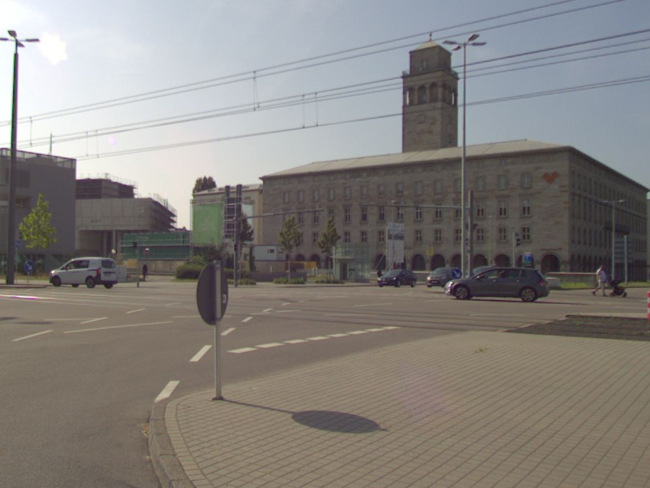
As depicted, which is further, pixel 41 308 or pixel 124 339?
pixel 41 308

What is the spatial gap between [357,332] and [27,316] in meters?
8.41

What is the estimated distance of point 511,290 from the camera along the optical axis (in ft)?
95.5

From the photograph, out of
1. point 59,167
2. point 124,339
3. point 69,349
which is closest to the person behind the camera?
point 69,349

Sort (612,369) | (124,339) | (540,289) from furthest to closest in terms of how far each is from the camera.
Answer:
(540,289)
(124,339)
(612,369)

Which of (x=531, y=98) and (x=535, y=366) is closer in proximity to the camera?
(x=535, y=366)

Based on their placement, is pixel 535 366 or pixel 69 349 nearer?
pixel 535 366

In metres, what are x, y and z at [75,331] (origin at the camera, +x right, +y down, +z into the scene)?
(-5.07, 1.74, 12.77)

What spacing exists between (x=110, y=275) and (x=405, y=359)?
99.6 feet

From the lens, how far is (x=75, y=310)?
17.8 m

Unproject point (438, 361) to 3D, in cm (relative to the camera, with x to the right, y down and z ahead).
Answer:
(144, 149, 890)

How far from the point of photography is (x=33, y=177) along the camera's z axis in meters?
68.1

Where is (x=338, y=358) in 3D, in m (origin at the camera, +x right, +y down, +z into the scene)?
(0.18, 1.65, 9.94)

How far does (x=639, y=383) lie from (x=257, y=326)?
28.5 feet

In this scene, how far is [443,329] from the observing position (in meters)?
14.7

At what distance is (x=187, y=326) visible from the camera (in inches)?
560

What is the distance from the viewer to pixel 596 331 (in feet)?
50.1

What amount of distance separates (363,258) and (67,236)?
111 feet

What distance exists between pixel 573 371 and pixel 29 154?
229ft

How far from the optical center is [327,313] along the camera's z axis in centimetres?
1942

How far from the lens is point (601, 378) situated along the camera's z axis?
779 centimetres

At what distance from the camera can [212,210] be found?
70.1 m

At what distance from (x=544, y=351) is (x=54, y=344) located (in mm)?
7791
